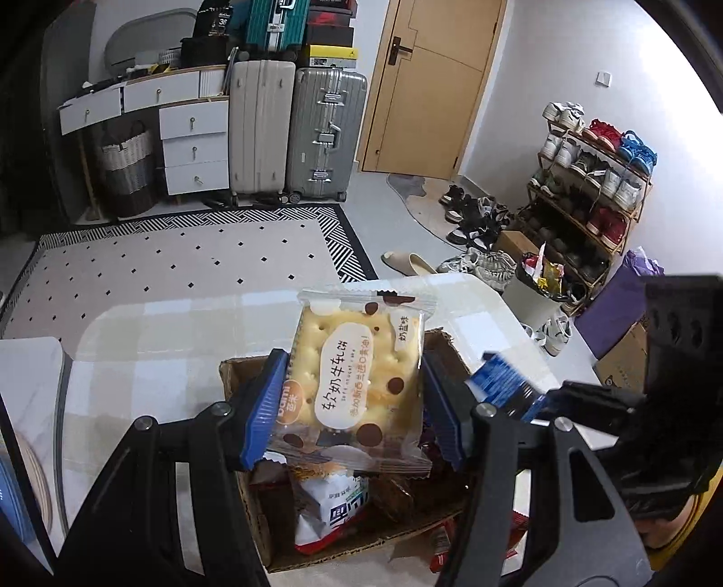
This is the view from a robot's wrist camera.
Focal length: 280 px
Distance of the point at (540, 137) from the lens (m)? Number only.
1.79
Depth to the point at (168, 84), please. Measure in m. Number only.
1.03
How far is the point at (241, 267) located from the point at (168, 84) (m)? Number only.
1.26
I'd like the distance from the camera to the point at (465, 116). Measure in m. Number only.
2.45
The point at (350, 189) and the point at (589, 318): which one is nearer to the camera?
point at (589, 318)
